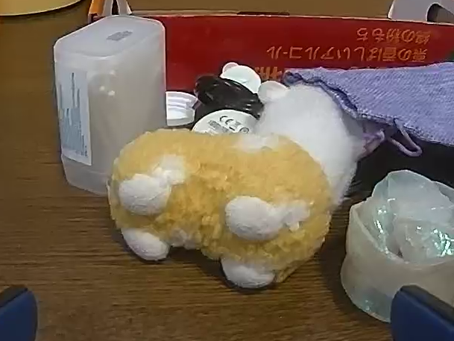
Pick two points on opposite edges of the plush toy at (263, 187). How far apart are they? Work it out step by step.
Actual span: about 12.5 cm
Edges: (125, 241), (366, 147)
Span in the image = sqrt((366 - 125)^2 + (241 - 147)^2) = 259 px
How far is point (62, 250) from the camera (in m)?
0.265
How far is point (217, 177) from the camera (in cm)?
23.2
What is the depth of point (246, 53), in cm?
37.3
